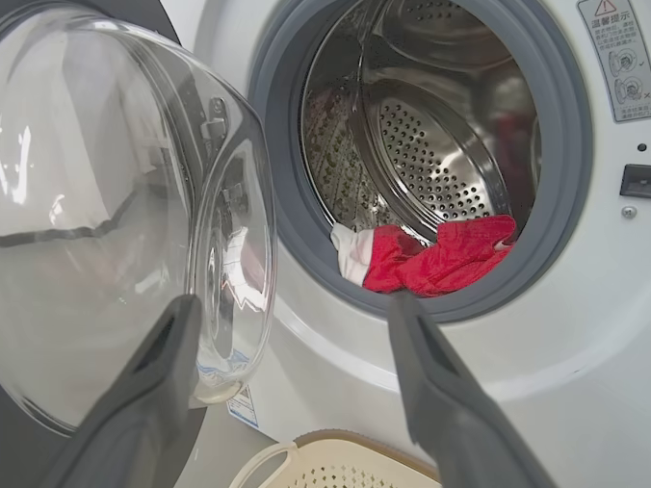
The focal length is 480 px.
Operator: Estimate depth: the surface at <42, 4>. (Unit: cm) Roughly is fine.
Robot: 24 cm.
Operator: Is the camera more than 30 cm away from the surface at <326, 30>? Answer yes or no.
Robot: Yes.
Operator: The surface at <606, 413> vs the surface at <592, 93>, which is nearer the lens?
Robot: The surface at <592, 93>.
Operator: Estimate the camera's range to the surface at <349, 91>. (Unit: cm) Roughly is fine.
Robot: 81 cm.
